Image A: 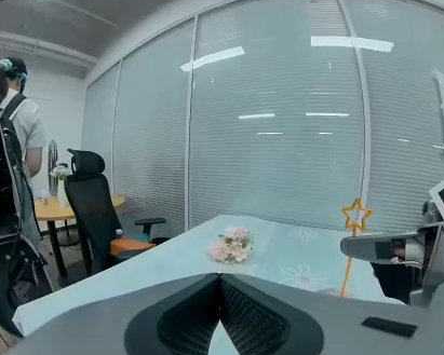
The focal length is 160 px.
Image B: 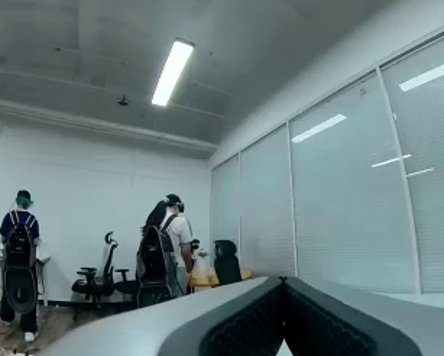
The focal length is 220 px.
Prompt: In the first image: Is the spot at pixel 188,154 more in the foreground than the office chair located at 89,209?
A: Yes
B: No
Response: B

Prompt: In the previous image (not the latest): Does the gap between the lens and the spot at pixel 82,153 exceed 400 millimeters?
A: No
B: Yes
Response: B

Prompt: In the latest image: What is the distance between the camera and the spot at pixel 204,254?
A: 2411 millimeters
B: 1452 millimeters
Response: A

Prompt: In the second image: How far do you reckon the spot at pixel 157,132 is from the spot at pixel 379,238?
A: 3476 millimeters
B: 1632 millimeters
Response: A

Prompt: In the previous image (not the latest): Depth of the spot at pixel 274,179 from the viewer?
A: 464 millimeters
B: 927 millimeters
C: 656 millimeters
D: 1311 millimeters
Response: B

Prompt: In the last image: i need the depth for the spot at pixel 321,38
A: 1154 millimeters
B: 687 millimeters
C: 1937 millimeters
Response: C

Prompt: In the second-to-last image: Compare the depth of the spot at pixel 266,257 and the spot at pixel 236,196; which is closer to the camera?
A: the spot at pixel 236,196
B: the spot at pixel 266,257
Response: B

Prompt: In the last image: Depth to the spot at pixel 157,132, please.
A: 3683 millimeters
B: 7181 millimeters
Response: A

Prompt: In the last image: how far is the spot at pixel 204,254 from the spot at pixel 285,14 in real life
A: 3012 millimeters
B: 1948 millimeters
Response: A

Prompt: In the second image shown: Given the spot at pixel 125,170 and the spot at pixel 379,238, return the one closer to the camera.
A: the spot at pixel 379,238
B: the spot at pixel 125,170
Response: A

